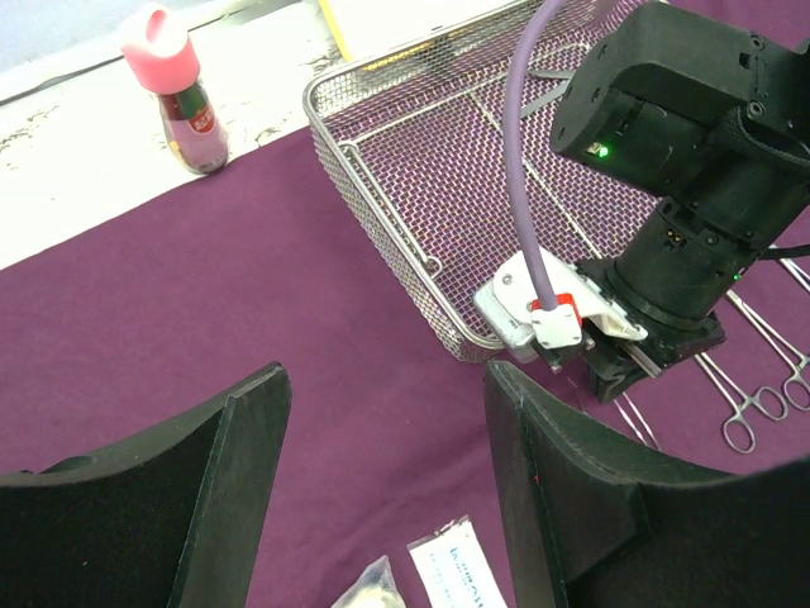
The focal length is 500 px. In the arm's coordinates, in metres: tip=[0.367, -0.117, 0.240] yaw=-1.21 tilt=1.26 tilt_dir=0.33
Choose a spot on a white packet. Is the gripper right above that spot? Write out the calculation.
White packet: at (375, 589)
Going straight down, the gripper lands at: (363, 454)
Error right in the picture ≈ 0.010 m
Error up in the picture ≈ -0.084 m
Picture right, in the arm's axes = (cos(yaw), sin(yaw)) = (cos(-1.21), sin(-1.21)) = (0.353, -0.936)
Picture up, in the arm's axes = (-sin(yaw), cos(yaw)) = (0.936, 0.353)
Move = error right × picture right + error up × picture up = 0.010 × (0.353, -0.936) + (-0.084) × (0.936, 0.353) = (-0.075, -0.039) m
New position = tip + move = (0.367, -0.117) + (-0.075, -0.039) = (0.292, -0.156) m
Distance to move = √((-0.075)² + (-0.039)²) = 0.085 m
Lined up (within 0.02 m)? 0.085 ≥ 0.02, so no
